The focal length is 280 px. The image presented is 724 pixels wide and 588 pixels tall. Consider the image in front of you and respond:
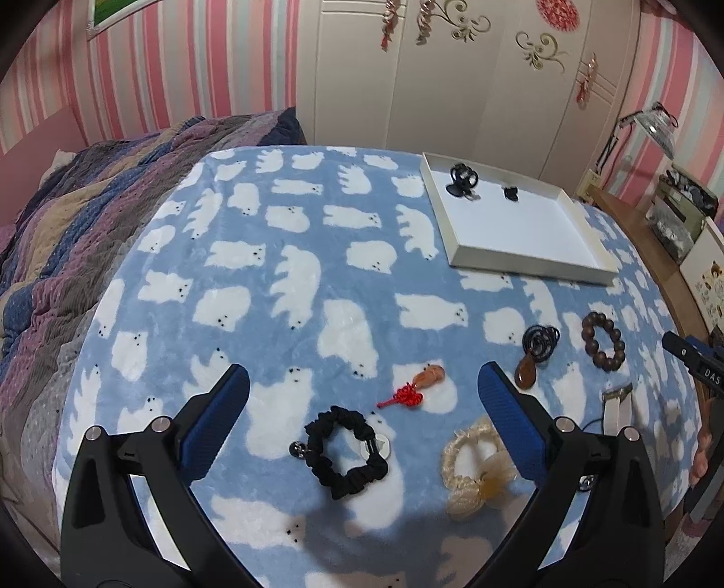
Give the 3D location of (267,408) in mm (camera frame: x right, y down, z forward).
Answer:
(-76, 97, 202)

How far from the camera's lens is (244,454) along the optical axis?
17.5 centimetres

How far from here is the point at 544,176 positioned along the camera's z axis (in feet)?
3.746

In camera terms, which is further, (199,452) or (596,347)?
(596,347)

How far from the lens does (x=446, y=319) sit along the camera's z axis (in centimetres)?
27.5

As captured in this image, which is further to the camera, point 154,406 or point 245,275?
point 245,275

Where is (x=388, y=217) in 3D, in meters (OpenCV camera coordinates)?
(0.035, -0.095, 0.365)

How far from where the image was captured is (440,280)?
1.008 feet

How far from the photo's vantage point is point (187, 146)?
0.953 m

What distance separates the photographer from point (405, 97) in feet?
3.098

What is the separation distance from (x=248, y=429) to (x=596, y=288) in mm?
510

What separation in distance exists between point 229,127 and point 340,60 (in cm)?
64.4

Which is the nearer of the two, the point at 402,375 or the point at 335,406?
the point at 335,406

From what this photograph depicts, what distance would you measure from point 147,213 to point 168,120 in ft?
4.821

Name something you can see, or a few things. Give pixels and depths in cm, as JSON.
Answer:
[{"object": "black scrunchie", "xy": [346, 452], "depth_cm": 18.8}, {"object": "cream scrunchie", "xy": [475, 471], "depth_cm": 18.2}, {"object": "red-knotted charm", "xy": [414, 389], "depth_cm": 22.2}]

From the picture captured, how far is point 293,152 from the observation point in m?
0.458

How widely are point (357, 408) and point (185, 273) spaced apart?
23.4 cm

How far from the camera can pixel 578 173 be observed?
3.553 feet
